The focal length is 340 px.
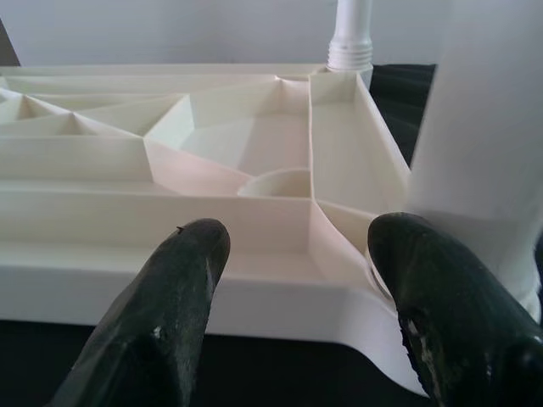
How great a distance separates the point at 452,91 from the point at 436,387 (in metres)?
0.062

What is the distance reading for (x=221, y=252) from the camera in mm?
91

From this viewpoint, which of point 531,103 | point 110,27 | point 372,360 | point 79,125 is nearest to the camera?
point 531,103

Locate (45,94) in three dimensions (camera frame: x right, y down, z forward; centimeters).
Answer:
(-23.1, -10.8, 35.0)

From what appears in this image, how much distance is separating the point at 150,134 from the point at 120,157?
24mm

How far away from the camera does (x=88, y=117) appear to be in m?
0.256

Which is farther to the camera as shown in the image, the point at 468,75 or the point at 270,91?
the point at 270,91

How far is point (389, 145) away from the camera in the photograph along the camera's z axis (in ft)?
0.657

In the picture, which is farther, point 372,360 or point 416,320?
point 372,360

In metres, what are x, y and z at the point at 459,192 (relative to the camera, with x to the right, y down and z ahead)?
(0.046, -0.002, 0.084)

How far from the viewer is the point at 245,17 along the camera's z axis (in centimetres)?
44.4

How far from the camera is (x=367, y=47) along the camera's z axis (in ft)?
1.023

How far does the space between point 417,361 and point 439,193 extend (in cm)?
4.1

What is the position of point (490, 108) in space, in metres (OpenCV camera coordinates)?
(0.048, -0.020, 0.074)

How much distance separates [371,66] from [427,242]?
0.290 m

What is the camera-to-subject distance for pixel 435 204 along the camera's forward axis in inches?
3.55

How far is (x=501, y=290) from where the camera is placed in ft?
0.200

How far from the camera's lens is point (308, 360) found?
0.123m

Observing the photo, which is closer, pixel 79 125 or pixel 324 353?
pixel 324 353

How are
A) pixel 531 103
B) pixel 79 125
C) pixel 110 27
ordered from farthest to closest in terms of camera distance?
pixel 110 27 → pixel 79 125 → pixel 531 103

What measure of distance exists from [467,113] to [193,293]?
0.072 metres

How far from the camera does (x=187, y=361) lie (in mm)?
66

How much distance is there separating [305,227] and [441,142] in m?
0.073
